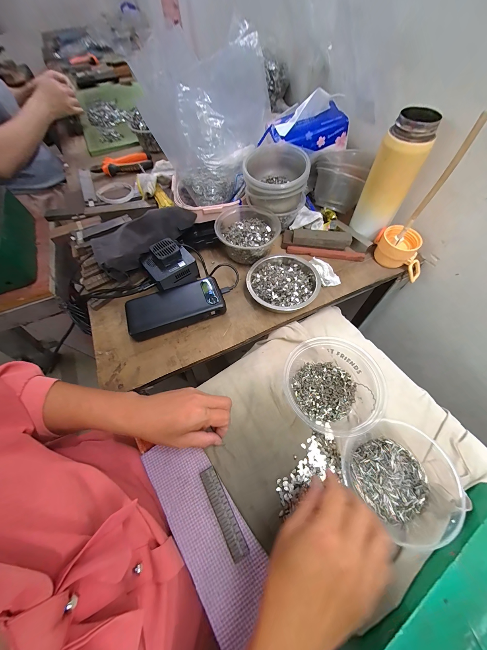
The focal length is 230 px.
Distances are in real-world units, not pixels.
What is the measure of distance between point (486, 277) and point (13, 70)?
233.9 cm

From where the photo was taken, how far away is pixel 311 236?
0.448 metres

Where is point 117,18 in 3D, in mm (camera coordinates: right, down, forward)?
(-632, -1541, 1250)

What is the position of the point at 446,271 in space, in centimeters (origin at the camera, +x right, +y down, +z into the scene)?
(37.7, -9.7, 41.7)

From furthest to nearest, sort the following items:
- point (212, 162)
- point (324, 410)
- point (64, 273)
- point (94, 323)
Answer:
point (64, 273) > point (212, 162) > point (94, 323) > point (324, 410)

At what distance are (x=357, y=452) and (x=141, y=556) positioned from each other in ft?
0.918

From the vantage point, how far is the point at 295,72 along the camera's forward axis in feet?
1.745

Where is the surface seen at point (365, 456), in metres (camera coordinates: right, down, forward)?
(0.161, 0.174, 0.290)

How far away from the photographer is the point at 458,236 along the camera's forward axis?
0.383m

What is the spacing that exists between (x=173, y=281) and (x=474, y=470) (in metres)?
0.511

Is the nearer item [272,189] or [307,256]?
[272,189]

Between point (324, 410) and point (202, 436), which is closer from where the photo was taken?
point (202, 436)

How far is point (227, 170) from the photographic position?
19.25 inches

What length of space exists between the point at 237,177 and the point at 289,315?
0.313 meters

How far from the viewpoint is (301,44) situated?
47.8cm

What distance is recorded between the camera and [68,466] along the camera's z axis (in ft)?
0.733

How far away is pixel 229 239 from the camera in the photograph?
1.387 ft

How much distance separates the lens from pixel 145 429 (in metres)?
0.259

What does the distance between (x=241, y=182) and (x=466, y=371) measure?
23.89 inches

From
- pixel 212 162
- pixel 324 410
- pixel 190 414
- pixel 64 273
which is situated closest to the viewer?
pixel 190 414

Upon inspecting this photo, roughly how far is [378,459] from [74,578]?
12.67 inches

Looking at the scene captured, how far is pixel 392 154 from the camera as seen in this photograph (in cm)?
33.6

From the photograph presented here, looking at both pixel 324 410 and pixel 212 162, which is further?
pixel 212 162
